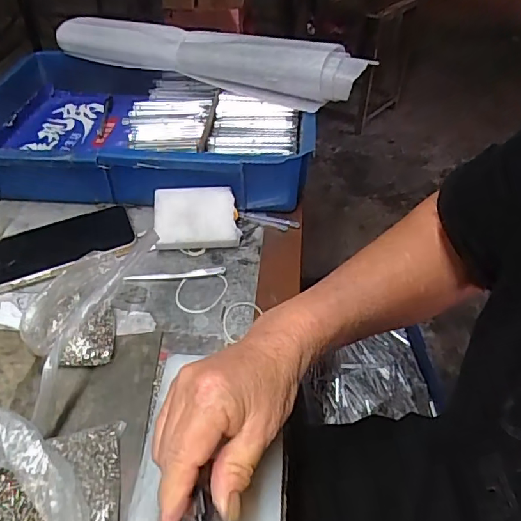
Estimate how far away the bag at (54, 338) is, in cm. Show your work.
Edges: (153, 229), (40, 432)
True size ≈ 18.2 cm
Apparent size = √((153 − 40)² + (432 − 229)²) = 232 px
Focal length ≈ 490 px
Depth = focal length × true size / apparent size = 490 × 18.2 / 232 = 38.4 cm
